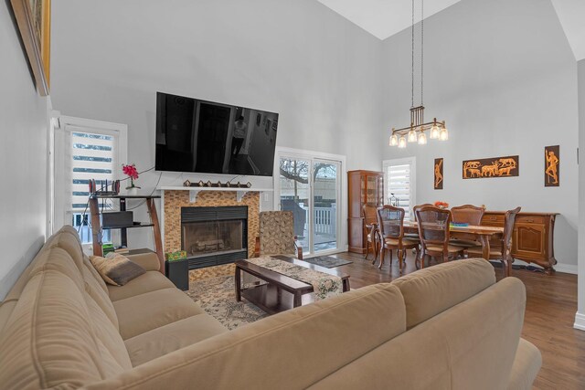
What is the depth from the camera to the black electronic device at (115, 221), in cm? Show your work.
Edge pixels: (101, 220), (133, 219)
Actual size across the line of sight ~ 33.3 cm
Size in the image = sqrt((133 - 101)**2 + (220 - 219)**2) = 32 px
Focal length ~ 280 px
Distance = focal length * actual size / size in the image = 280 * 33.3 / 32 = 291.4 cm
